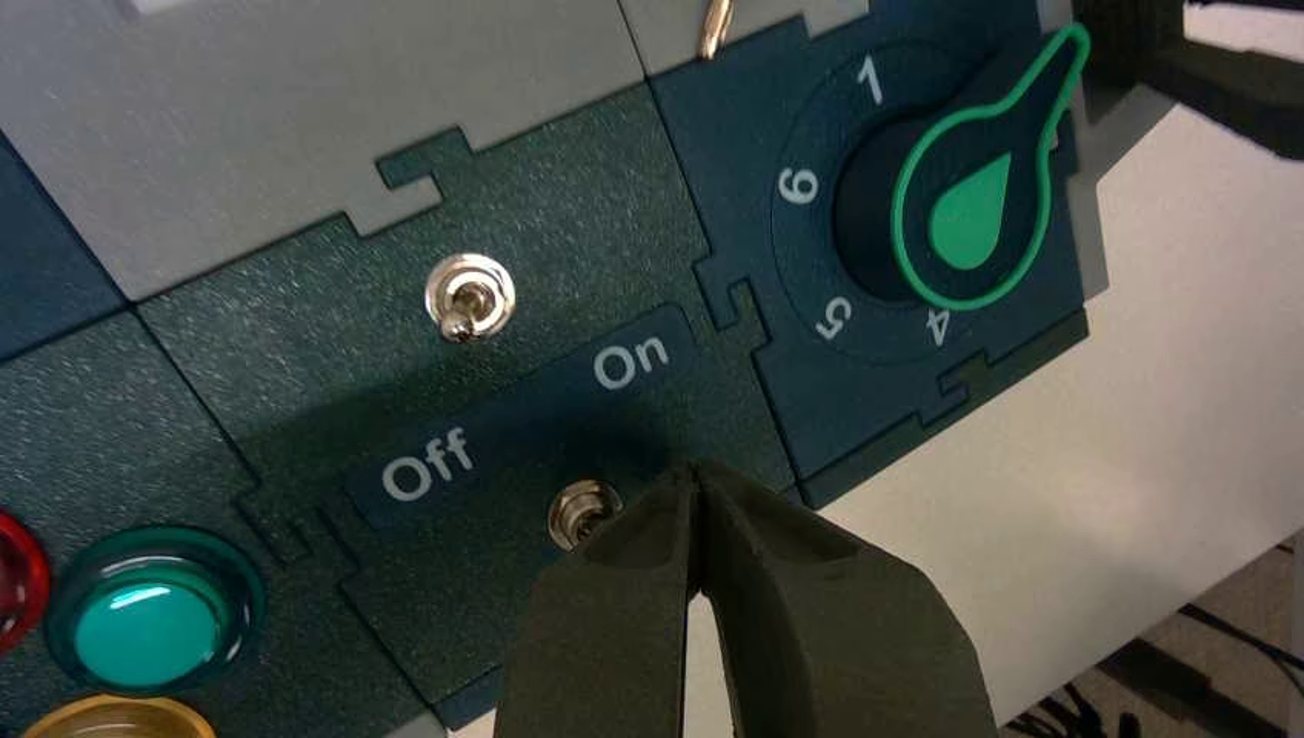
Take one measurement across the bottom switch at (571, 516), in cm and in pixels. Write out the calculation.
Physical size ≈ 1.7 cm
Edges: (549, 534), (611, 484)
Size in pixels = sqrt((611 - 549)^2 + (534 - 484)^2) = 80 px
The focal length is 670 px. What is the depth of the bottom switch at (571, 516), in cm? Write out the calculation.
Depth = focal length * physical size / size in pixels = 670 * 1.7 / 80 = 14.2 cm
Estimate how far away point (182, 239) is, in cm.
11.0
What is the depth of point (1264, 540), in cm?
41.1
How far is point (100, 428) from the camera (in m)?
0.11
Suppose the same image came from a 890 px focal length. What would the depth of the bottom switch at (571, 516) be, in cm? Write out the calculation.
Depth = focal length * physical size / size in pixels = 890 * 1.7 / 80 = 18.9 cm
